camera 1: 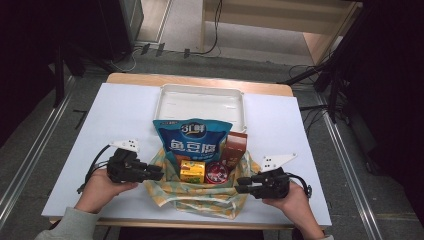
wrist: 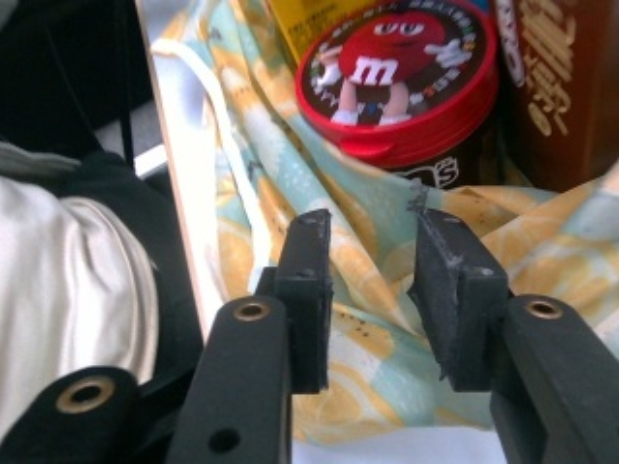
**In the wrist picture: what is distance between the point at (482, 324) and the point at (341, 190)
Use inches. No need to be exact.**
3 inches

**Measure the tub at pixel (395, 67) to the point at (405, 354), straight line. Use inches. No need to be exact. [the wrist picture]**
3 inches

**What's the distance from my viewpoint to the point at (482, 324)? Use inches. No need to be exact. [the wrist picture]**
3 inches

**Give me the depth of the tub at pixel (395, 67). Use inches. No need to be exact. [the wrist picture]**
5 inches

